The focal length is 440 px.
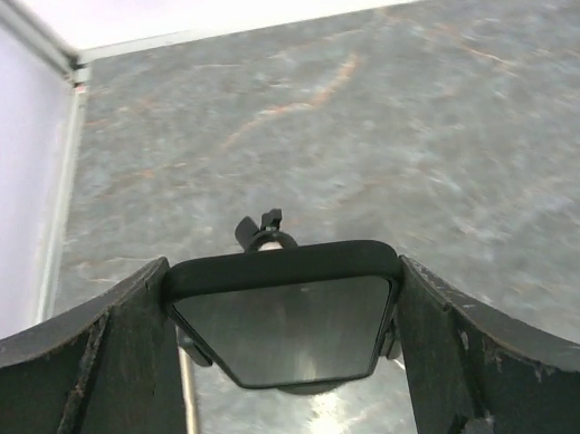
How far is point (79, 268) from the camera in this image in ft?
1.584

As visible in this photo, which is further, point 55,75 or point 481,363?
point 55,75

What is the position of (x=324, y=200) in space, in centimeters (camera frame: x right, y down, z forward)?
(3.4, -1.7, 43.7)

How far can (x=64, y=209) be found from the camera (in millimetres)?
515

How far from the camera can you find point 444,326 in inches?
3.93

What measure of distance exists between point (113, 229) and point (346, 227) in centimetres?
26.0

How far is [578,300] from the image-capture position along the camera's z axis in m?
0.356

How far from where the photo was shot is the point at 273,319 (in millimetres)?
139

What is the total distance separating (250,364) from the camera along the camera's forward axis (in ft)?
0.552

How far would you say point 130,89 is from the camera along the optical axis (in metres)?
0.545

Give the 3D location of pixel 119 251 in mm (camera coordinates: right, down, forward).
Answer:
(-186, 38, 477)

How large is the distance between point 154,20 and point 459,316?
0.576 meters

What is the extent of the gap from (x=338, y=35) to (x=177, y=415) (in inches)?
16.87

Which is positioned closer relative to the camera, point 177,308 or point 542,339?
point 542,339

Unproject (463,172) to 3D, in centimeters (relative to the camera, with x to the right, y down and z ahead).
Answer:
(16.3, -4.2, 41.2)

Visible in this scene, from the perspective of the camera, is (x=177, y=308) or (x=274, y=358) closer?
(x=177, y=308)

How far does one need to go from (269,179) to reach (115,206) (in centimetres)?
18.3

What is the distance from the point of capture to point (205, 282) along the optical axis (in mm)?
125

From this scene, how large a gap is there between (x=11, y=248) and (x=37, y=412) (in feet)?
1.760

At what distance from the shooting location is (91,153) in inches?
20.84

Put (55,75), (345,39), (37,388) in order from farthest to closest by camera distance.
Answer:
(55,75)
(345,39)
(37,388)

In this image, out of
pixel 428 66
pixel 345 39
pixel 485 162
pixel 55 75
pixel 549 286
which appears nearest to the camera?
pixel 549 286

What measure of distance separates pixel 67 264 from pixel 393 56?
0.426m
